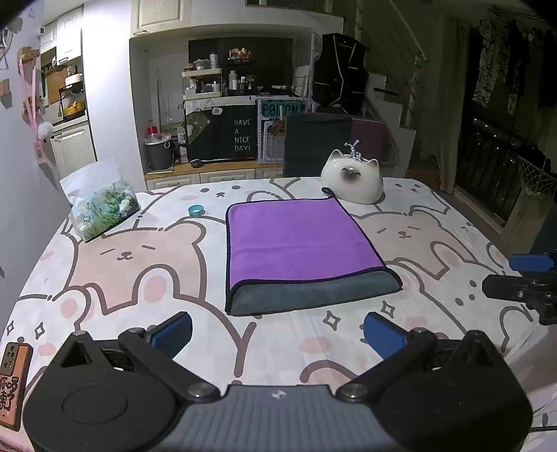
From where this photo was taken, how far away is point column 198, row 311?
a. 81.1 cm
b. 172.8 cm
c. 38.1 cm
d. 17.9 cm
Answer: c
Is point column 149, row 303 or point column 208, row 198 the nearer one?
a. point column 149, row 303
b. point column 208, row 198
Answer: a
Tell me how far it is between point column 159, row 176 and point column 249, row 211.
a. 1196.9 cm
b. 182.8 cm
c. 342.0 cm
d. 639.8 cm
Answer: b
